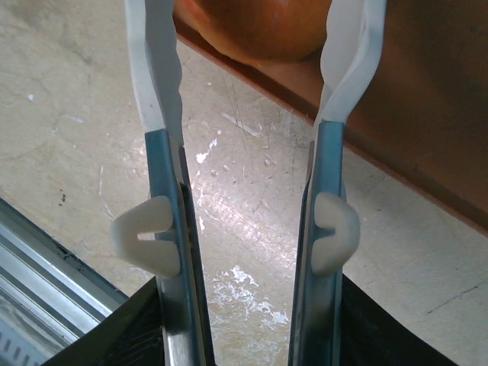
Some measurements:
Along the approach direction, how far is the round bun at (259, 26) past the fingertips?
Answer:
2.8 in
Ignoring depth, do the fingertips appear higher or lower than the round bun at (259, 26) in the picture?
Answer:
lower
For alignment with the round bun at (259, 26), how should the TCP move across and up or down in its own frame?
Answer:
right by 0.2 in; up by 2.9 in
